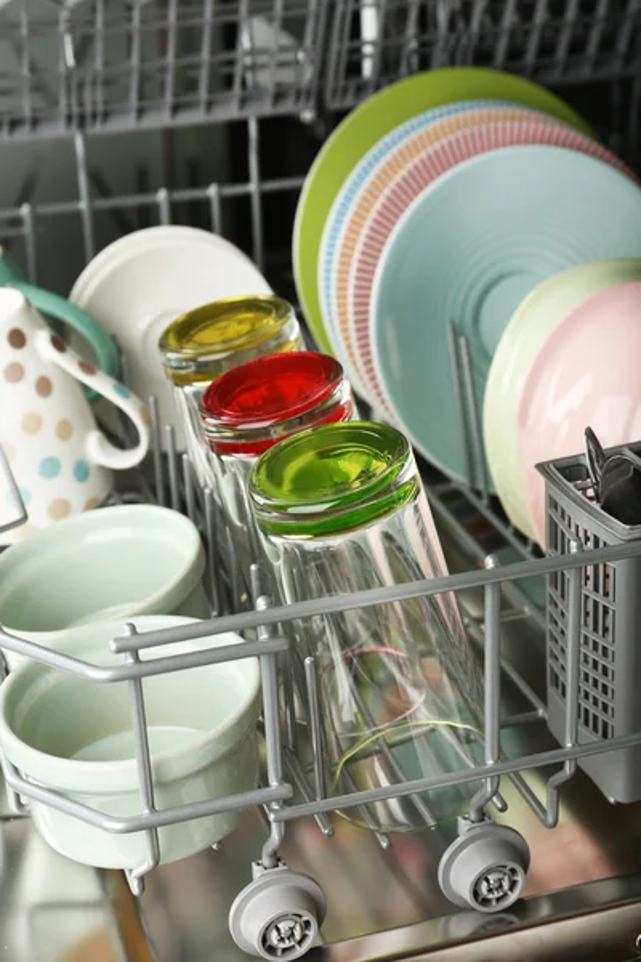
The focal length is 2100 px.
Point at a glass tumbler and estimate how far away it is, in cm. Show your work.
Position in the image: (375, 646)
Opposite edges: (321, 428), (430, 823)
Span in pixels = sqrt((430 - 321)**2 + (823 - 428)**2) = 410 px
Real span ~ 16.3 cm
Distance from the camera = focal length * real span / span in pixels = 2100 * 16.3 / 410 = 83.5 cm
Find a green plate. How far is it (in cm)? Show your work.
Position in the image: (372, 132)
Opposite edges: (292, 254), (497, 71)
Span in pixels = sqrt((497 - 292)**2 + (254 - 71)**2) = 275 px
Real span ~ 16.1 cm
Distance from the camera = focal length * real span / span in pixels = 2100 * 16.1 / 275 = 122.9 cm
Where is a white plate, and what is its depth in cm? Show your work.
Position in the image: (161, 295)
Opposite edges: (120, 347), (209, 233)
Span in pixels = sqrt((209 - 120)**2 + (347 - 233)**2) = 145 px
Real span ~ 8.2 cm
Distance from the camera = focal length * real span / span in pixels = 2100 * 8.2 / 145 = 118.8 cm
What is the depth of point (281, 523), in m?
0.801
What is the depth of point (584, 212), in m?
1.125
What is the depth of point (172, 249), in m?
1.188
